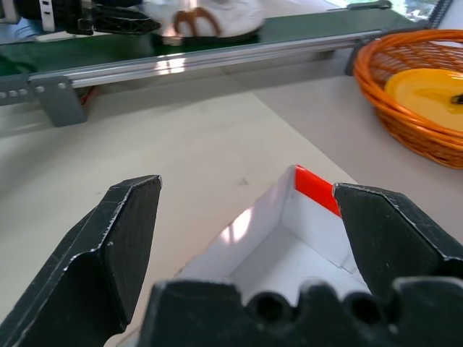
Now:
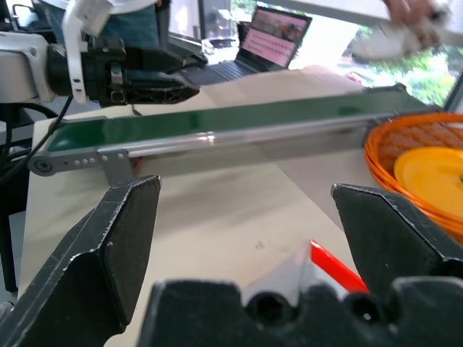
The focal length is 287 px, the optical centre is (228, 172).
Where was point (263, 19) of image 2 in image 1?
out of view
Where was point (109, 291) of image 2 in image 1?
on the gripper
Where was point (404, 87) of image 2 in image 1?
[390, 3]
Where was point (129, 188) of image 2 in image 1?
on the gripper
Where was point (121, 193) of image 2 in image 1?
on the gripper
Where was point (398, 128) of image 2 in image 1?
[386, 48]
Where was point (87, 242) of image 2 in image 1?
on the gripper
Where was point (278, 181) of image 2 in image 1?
[256, 114]
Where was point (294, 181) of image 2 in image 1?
[275, 112]
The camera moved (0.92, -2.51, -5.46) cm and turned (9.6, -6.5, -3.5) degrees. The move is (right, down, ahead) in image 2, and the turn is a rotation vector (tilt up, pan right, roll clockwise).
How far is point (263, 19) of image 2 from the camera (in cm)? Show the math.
Same point in image 1: out of view, so can't triangulate
Depth: about 103.3 cm
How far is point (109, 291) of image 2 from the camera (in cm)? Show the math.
Same point in image 1: it moves with the camera, so can't triangulate
Depth: about 6.2 cm
